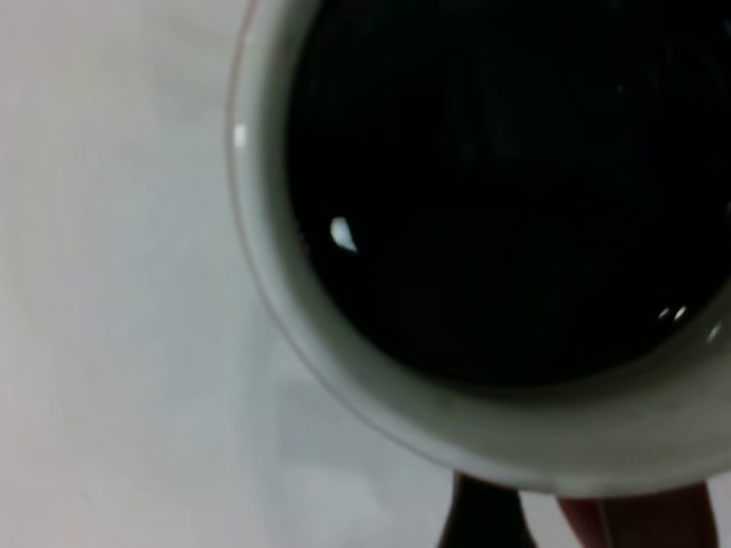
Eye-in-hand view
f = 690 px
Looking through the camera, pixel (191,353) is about 19 cm away.
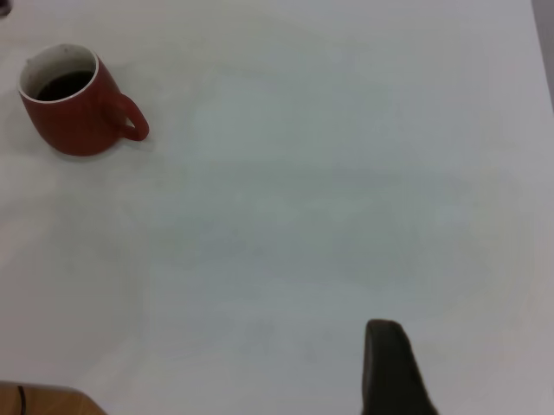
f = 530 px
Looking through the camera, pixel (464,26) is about 66 cm away.
